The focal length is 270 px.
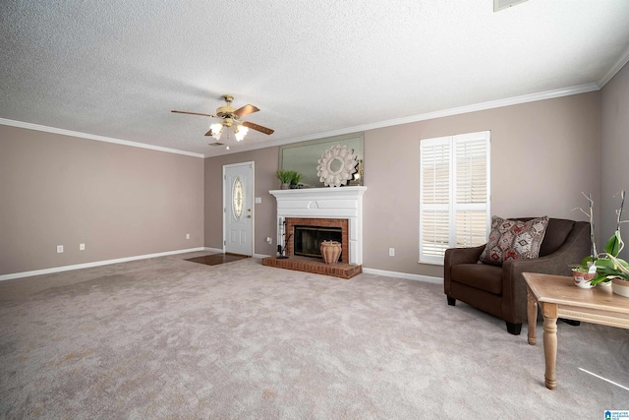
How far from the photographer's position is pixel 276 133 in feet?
16.2

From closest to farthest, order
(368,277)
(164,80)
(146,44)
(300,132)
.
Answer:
(146,44)
(164,80)
(368,277)
(300,132)

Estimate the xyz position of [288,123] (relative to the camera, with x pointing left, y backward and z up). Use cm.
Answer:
(41, -436, 137)

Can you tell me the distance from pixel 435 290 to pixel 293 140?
3541 millimetres

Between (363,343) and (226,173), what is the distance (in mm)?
5296

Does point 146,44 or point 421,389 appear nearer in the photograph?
point 421,389

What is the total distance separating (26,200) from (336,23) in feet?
17.5

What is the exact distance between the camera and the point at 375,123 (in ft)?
14.2

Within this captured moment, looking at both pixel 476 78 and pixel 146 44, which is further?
pixel 476 78

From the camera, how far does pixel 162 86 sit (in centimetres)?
297

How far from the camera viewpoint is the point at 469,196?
362 cm

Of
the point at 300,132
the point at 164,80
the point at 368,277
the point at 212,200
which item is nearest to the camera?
the point at 164,80

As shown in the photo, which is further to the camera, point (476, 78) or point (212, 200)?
point (212, 200)

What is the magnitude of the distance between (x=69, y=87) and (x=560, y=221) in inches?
210

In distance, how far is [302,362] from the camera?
187 cm

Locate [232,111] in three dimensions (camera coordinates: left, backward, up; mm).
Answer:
(918, -3070, 1099)

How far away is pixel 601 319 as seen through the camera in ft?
4.91

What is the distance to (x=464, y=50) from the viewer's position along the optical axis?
2.34 meters

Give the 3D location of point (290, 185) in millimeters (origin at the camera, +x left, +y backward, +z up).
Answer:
(447, -5094, 456)

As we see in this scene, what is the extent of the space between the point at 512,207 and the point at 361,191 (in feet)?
6.53

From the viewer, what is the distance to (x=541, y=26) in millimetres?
2021

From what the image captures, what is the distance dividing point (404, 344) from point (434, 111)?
3092mm

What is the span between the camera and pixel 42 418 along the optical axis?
137cm
